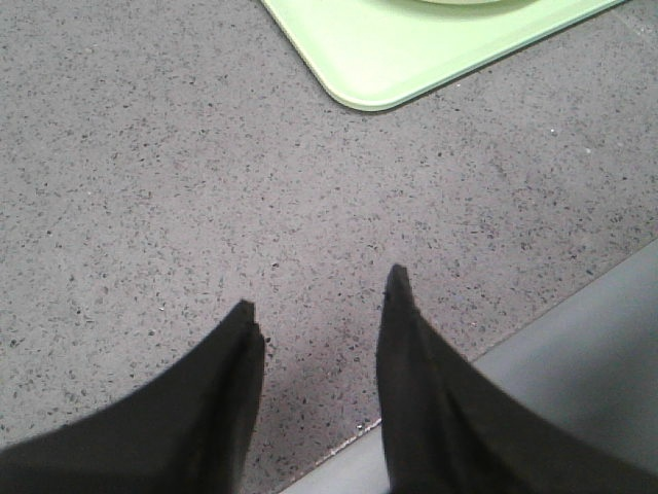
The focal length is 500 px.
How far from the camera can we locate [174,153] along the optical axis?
1.023 ft

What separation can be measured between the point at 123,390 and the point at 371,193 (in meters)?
0.17

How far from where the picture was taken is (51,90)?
33.0 centimetres

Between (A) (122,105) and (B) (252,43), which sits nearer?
(A) (122,105)

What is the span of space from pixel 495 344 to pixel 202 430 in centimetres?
22.3

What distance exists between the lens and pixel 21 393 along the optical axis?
0.806 ft

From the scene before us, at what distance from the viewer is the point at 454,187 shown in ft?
1.01

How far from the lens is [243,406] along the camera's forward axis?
9.6 centimetres

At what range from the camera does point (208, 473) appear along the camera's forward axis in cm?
7.4

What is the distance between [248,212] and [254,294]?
51 millimetres

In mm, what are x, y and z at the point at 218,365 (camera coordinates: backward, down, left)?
(-85, 24, 19)

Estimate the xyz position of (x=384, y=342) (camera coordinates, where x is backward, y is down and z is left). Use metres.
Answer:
(-0.130, 0.030, -0.014)

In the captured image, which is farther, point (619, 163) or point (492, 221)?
point (619, 163)

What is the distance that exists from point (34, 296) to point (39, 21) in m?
0.21

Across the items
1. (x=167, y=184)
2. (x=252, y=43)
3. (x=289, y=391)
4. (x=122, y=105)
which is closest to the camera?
(x=289, y=391)

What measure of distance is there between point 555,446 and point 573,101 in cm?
32.5

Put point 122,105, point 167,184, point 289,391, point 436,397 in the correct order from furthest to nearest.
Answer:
point 122,105, point 167,184, point 289,391, point 436,397

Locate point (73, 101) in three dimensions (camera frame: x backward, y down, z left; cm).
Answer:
(-32.7, -7.9, 16.5)

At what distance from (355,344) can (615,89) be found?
0.831 ft

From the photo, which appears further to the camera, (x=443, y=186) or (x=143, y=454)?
(x=443, y=186)

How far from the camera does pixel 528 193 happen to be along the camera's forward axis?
30.7 cm

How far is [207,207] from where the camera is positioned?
296 millimetres

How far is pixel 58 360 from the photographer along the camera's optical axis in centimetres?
25.4
